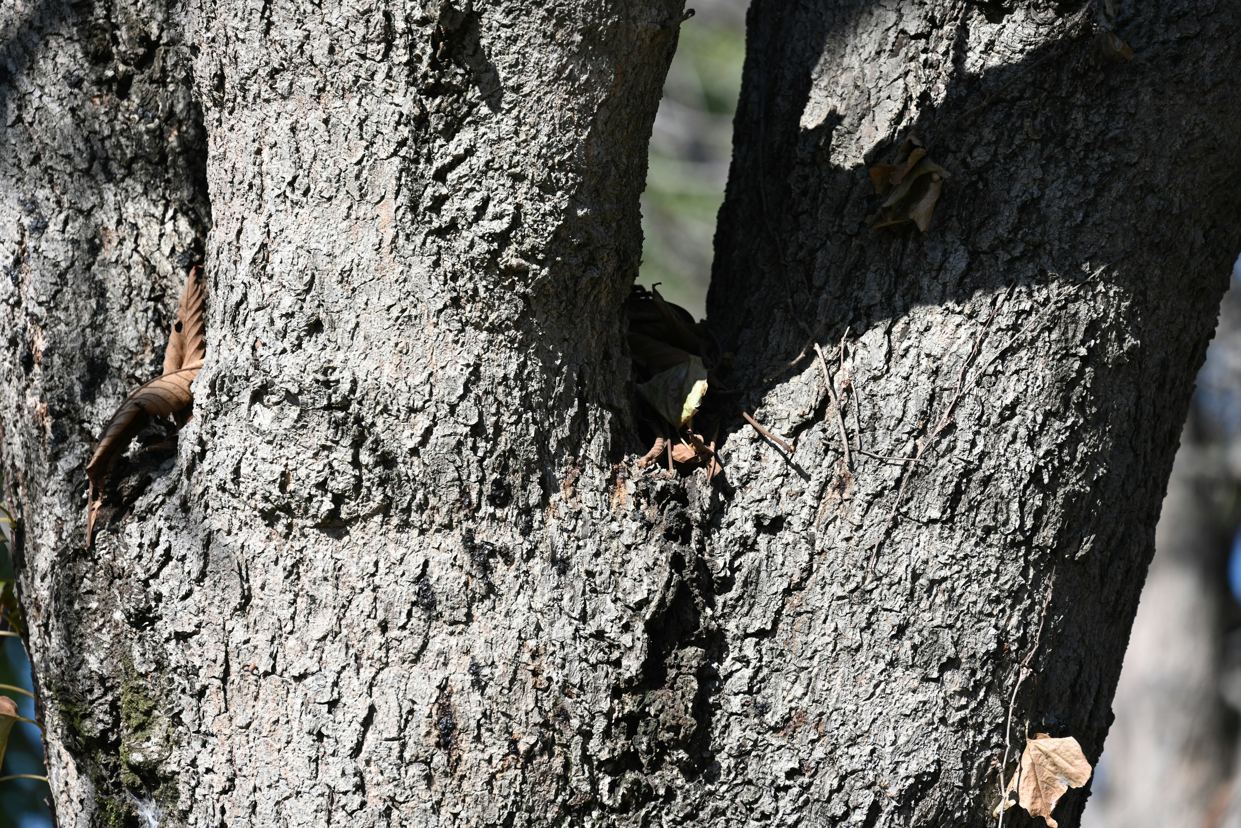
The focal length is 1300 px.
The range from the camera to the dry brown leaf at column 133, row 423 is 60.1 centimeters.
